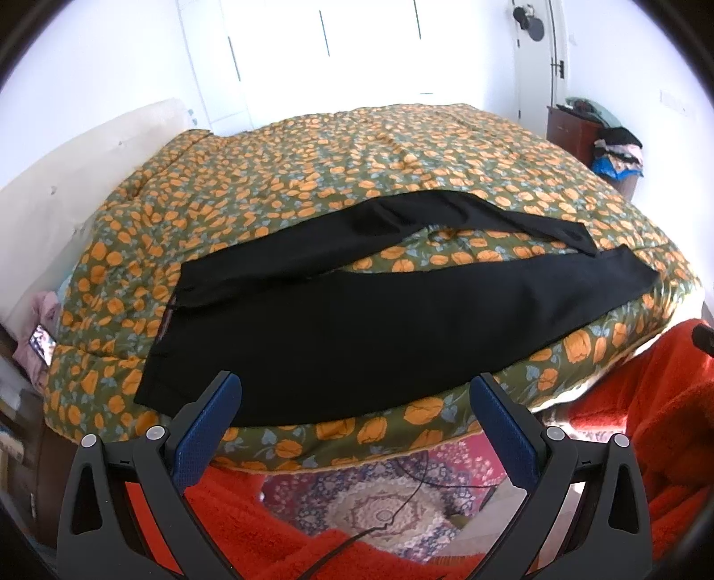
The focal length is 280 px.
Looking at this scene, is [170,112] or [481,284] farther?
[170,112]

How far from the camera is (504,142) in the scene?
2.663ft

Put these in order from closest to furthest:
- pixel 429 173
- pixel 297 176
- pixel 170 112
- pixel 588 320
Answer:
pixel 588 320 → pixel 429 173 → pixel 297 176 → pixel 170 112

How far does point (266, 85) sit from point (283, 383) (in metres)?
2.454

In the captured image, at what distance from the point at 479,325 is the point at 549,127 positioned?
7.386ft

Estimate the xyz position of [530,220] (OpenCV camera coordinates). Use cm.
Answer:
(35.1, -14.7, 45.2)

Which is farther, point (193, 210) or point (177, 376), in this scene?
point (193, 210)

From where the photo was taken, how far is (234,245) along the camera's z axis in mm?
567

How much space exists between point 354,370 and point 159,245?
0.678 metres

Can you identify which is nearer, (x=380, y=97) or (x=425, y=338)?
(x=425, y=338)

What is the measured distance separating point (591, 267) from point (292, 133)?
4.726 feet

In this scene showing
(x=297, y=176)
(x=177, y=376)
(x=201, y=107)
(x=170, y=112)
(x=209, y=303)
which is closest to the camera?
(x=177, y=376)

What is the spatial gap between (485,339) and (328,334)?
0.200 metres

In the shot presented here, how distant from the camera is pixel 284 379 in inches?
12.70

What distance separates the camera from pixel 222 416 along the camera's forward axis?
9.1 centimetres

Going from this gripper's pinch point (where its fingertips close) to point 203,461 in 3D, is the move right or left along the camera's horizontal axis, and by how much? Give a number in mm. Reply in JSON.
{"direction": "left", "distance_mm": 51}

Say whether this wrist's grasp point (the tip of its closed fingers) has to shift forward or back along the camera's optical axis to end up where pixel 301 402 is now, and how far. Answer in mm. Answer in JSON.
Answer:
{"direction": "forward", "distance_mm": 172}

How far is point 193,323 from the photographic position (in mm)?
407

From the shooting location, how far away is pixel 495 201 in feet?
1.762

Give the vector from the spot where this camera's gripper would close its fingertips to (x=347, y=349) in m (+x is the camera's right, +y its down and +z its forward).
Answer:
(-0.007, 0.033, 0.207)

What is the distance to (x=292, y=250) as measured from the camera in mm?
511

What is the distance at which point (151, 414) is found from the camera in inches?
12.04

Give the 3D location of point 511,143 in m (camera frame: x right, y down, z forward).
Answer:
(0.590, -0.565, 0.799)

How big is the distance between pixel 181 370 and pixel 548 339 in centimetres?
50.0

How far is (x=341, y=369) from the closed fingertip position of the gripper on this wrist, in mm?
199

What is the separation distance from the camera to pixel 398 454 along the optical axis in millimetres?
268

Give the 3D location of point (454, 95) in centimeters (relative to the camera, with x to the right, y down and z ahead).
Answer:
(93.6, -185.7, 195.6)
